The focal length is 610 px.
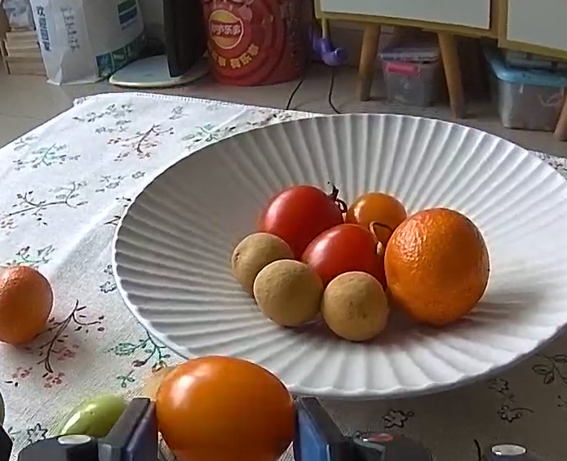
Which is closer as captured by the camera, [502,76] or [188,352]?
[188,352]

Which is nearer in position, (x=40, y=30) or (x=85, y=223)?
(x=85, y=223)

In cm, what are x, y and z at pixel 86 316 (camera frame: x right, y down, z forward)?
(-9.4, 4.1, 27.9)

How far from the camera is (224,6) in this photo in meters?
1.349

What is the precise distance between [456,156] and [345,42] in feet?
3.463

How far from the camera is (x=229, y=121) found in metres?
0.450

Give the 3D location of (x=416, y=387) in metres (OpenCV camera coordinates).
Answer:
(0.040, 0.045, 0.171)

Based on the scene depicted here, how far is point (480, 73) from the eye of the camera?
1.210m

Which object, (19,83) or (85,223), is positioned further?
(19,83)

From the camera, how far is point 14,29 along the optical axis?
172.2 cm

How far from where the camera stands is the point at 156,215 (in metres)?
0.279

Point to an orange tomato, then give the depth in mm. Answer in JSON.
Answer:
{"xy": [227, 417], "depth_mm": 128}

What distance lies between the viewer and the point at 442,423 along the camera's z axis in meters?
0.209

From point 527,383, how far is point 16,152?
40.3 cm

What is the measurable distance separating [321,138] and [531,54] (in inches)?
38.54

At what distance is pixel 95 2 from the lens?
1483mm

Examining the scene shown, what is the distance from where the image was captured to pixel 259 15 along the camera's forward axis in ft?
4.418

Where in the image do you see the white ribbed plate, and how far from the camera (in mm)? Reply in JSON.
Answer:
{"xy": [547, 240], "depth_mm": 245}

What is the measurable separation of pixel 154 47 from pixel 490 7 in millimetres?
1003
